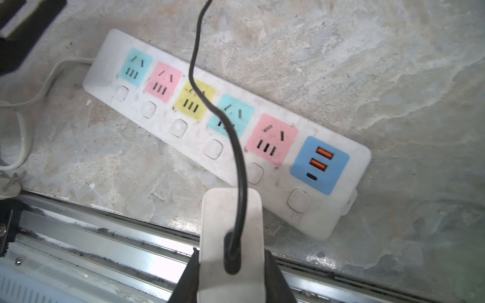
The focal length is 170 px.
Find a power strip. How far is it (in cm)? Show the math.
Position in the image: (195, 136)
Endpoints: (205, 169), (243, 89)
Size in pixels = √((243 - 205)² + (169 - 89)²) = 89 px
Actual size ≈ 7.7 cm
Distance from the camera = focal length · actual size / size in pixels = 170 · 7.7 / 89 = 14.7 cm
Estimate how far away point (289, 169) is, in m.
0.14
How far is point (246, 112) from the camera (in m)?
0.15
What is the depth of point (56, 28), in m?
0.27
